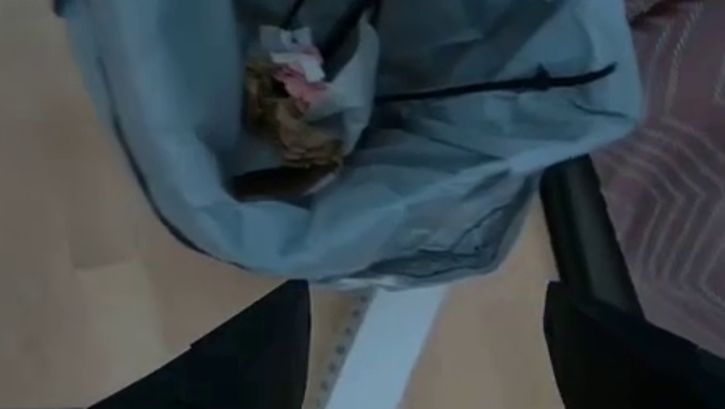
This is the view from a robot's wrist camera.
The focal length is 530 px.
[request] What's the camera's distance to pixel <145, 255>? [millimetres]
[reply] 389 mm
[request] Is pixel <250, 133> in excess of 200 mm from the lens? Return a boolean.
[reply] True
[request] Checking: how far is pixel <513, 330> from my camera right now? [millimetres]
[reply] 463 mm
[request] Estimate how far from the lens pixel <60, 153> is. [millimetres]
[reply] 380 mm
